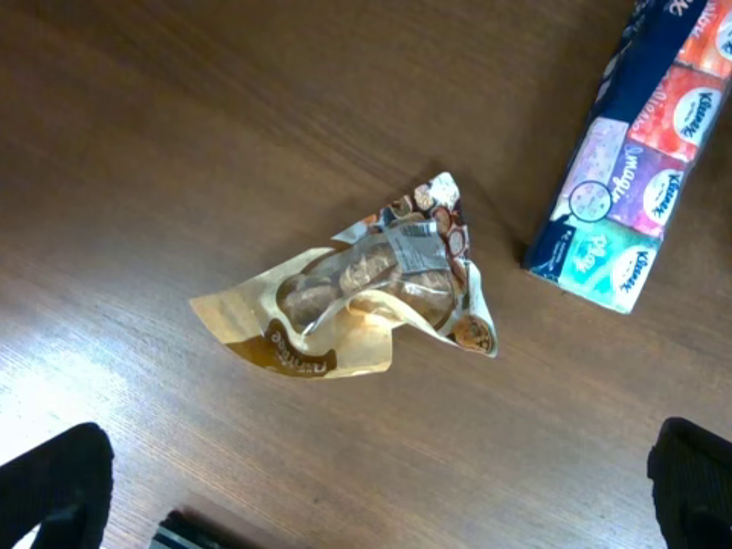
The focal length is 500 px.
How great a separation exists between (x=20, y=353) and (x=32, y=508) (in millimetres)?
444

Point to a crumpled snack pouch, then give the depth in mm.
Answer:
[357, 298], 355 mm

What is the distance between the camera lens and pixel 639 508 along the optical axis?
1.229ft

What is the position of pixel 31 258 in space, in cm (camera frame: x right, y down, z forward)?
(-28.0, -1.3, 43.5)

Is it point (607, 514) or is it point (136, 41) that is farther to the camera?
point (136, 41)

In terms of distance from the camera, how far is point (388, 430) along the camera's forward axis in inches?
15.74

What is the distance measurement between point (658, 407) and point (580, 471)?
0.079 m

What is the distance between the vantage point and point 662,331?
36.3 cm

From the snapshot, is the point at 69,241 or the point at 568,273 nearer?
the point at 568,273

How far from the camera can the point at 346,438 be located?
0.405 metres

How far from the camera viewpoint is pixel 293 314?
1.191ft

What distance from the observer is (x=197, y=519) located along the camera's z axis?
1.408 ft

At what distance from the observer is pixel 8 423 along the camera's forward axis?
0.449 metres

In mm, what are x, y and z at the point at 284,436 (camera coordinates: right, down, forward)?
(-66, 134, 413)

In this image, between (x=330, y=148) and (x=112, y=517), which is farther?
(x=112, y=517)

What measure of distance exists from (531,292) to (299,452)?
22.9cm

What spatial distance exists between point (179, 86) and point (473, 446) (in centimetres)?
37.2

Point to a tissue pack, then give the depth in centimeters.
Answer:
[647,145], 30.6 centimeters

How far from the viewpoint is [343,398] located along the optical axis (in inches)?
15.89
